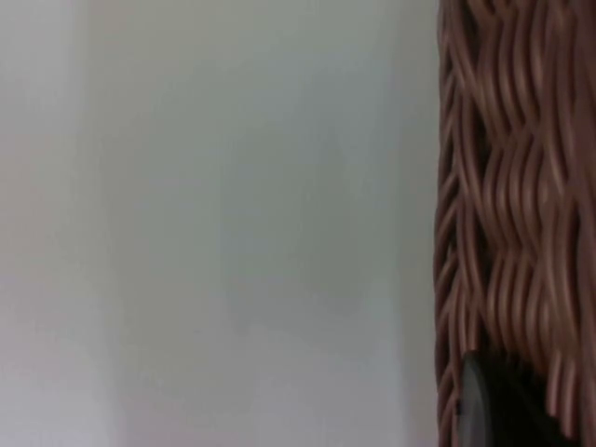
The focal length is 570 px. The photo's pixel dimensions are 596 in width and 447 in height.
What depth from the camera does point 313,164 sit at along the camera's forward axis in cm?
23.8

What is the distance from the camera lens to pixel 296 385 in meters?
0.228

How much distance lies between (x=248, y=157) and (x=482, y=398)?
0.455 feet

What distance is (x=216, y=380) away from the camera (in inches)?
8.48

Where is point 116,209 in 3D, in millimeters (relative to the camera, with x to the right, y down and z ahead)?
(-67, -9, 207)

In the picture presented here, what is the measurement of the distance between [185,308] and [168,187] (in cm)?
4.6

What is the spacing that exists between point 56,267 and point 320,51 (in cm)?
13.6

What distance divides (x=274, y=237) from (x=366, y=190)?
4.8 cm

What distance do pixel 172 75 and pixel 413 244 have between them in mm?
123

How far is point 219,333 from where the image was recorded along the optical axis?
8.54 inches

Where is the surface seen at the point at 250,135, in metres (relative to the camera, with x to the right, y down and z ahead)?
(-0.021, -0.039, 0.228)

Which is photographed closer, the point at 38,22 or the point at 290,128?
the point at 38,22

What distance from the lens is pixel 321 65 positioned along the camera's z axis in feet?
0.796

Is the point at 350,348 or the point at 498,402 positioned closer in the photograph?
the point at 498,402

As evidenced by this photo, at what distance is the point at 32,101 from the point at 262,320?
11.4cm

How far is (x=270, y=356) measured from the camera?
0.224m

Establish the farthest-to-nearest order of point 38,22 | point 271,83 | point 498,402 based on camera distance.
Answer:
point 271,83
point 38,22
point 498,402

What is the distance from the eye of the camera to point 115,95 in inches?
8.26

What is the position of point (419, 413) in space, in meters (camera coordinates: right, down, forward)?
(0.051, 0.077, 0.247)

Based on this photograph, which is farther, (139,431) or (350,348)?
(350,348)

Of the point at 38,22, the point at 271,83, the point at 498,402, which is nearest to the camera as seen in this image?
the point at 498,402

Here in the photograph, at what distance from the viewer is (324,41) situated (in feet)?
0.800

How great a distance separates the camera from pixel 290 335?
228 millimetres
